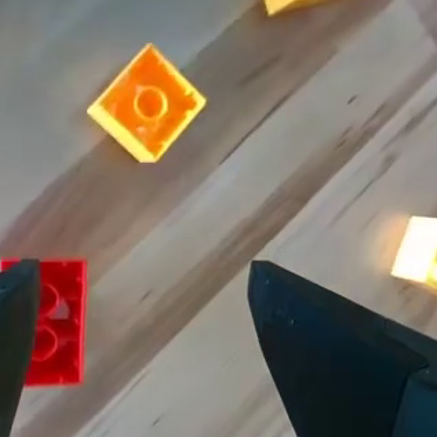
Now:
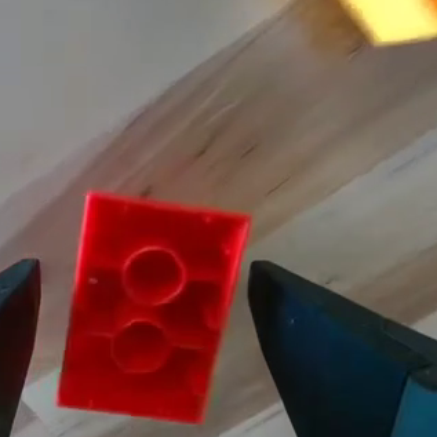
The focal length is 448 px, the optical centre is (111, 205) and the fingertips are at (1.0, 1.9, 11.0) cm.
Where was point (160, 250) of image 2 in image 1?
[44, 285]
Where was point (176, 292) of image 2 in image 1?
[54, 308]
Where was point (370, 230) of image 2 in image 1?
[163, 259]
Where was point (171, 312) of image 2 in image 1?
[56, 320]
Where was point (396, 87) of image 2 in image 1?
[158, 181]
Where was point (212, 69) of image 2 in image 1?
[61, 183]
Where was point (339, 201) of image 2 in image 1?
[143, 246]
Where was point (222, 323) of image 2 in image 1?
[82, 324]
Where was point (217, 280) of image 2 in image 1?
[77, 298]
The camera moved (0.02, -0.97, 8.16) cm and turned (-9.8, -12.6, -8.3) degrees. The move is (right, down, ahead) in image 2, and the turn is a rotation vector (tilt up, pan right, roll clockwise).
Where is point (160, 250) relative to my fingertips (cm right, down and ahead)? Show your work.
Same point in image 1: (44, 285)
Lens distortion: small
Without the rotation = (44, 285) rotated by (9.8, 12.6, 8.3) degrees = (138, 204)
Disparity in y = 204 − 250 = -46 px
Pixels from centre = 204 − 205 = -1 px
Depth = (focal length × move down − pixels from centre × move ahead) ÷ disparity = (448 × (-0.97) − (-1) × 8.16) ÷ (-46) = (-434.56 − (-8.16)) ÷ (-46) = -426.4 ÷ (-46) = 9.3 cm
Right of the camera = (x − centre x) × depth ÷ focal length = (160 − 111) × 9.3 ÷ 448 = 1.0 cm
Down from the camera = (y − centre y) × depth ÷ focal length = (250 − 205) × 9.3 ÷ 448 = 0.9 cm
Offset = (right, down, depth) − fingertips = (1.0, 0.9, 9.3) − (1.0, 1.9, 11.0) = (0.0, -1.0, -1.7) cm
Is that point where the fingertips would close? maybe
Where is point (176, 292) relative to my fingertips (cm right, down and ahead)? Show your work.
Same point in image 1: (54, 308)
Lens distortion: small
Without the rotation = (54, 308) rotated by (9.8, 12.6, 8.3) degrees = (145, 227)
Disparity in y = 227 − 292 = -65 px
Pixels from centre = 227 − 205 = 22 px
Depth = (focal length × move down − pixels from centre × move ahead) ÷ disparity = (448 × (-0.97) − 22 × 8.16) ÷ (-65) = (-434.56 − 179.52) ÷ (-65) = -614.08 ÷ (-65) = 9.4 cm
Right of the camera = (x − centre x) × depth ÷ focal length = (176 − 111) × 9.4 ÷ 448 = 1.4 cm
Down from the camera = (y − centre y) × depth ÷ focal length = (292 − 205) × 9.4 ÷ 448 = 1.8 cm
Offset = (right, down, depth) − fingertips = (1.4, 1.8, 9.4) − (1.0, 1.9, 11.0) = (0.4, -0.1, -1.6) cm
Is that point where the fingertips would close? yes
